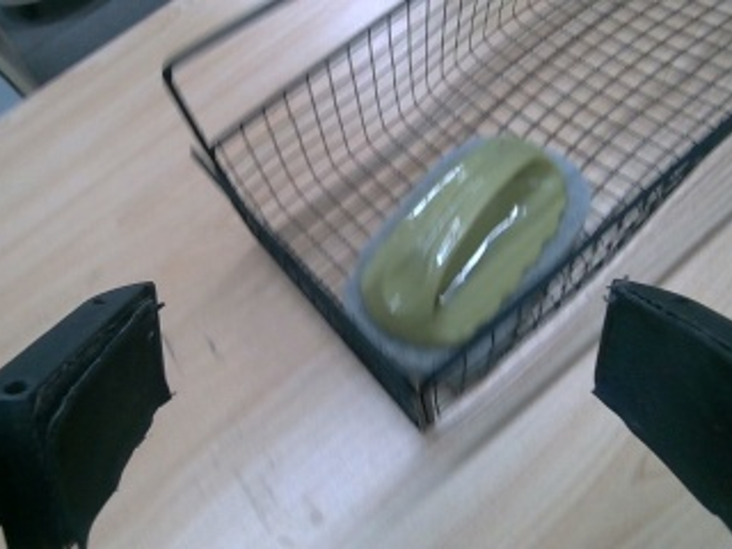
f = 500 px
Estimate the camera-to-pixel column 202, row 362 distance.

255 mm

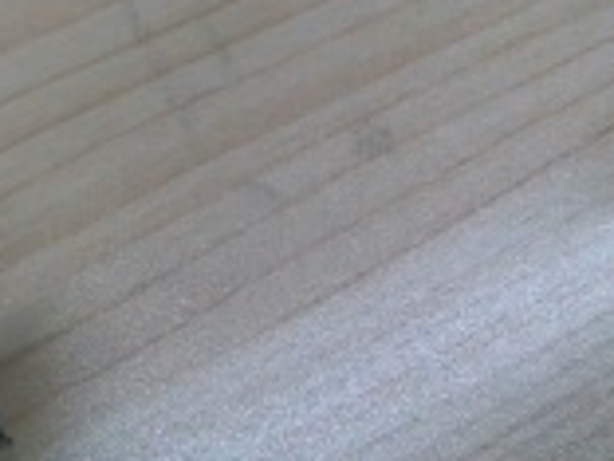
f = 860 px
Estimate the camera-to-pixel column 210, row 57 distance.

117 mm

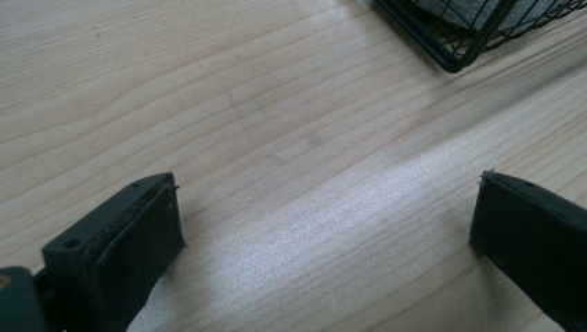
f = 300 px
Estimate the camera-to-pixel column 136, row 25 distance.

137 mm

